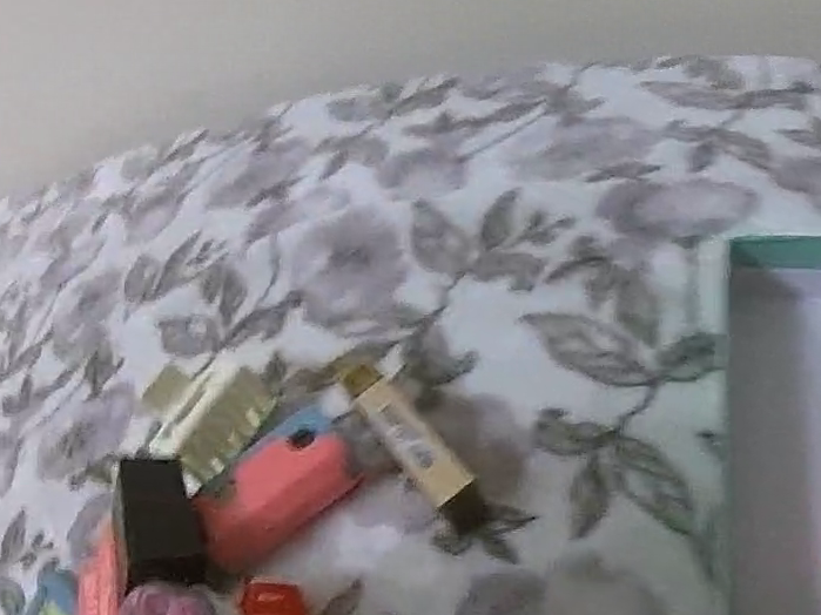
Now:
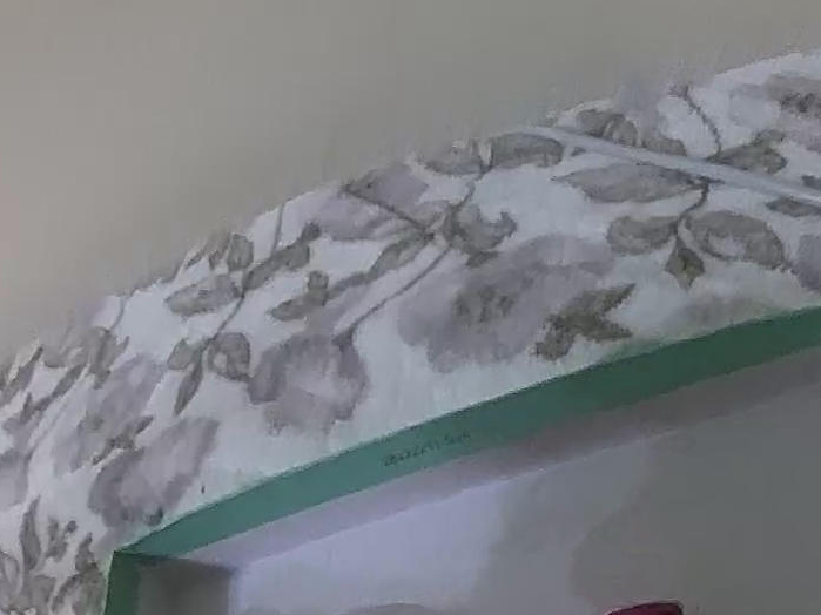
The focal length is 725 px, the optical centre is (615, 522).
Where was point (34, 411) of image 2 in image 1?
[461, 125]
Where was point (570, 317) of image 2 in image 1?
out of view
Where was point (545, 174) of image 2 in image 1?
out of view
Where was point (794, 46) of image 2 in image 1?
out of view
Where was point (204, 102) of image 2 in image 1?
out of view
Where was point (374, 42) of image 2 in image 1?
out of view
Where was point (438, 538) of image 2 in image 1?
out of view
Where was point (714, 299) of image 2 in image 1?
out of view
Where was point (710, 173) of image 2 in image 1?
out of view
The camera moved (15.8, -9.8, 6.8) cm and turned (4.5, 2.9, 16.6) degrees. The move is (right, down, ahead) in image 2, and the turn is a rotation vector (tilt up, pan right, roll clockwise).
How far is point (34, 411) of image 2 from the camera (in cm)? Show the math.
Match in image 1: (461, 125)
Lens distortion: too large to triangulate
Estimated depth ≈ 30.1 cm
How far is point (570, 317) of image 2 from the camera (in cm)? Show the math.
Match in image 1: out of view, so can't triangulate
Estimated depth ≈ 23.2 cm
